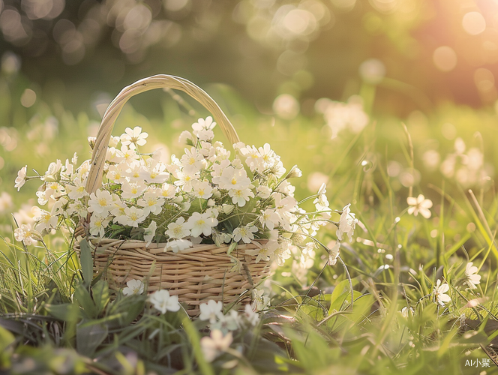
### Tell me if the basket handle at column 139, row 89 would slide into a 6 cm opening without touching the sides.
no

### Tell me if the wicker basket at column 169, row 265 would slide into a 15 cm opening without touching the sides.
no

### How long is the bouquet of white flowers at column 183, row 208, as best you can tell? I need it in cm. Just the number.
37.4

